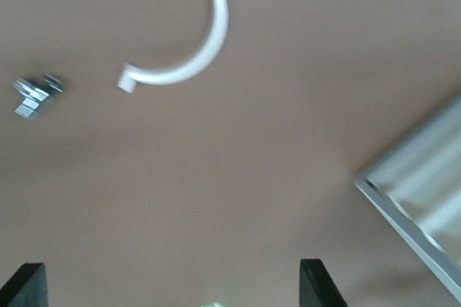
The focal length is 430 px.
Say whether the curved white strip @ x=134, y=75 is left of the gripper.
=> Yes
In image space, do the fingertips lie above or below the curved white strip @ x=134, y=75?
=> Below
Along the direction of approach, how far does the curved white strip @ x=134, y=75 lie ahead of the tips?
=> 0.362 m
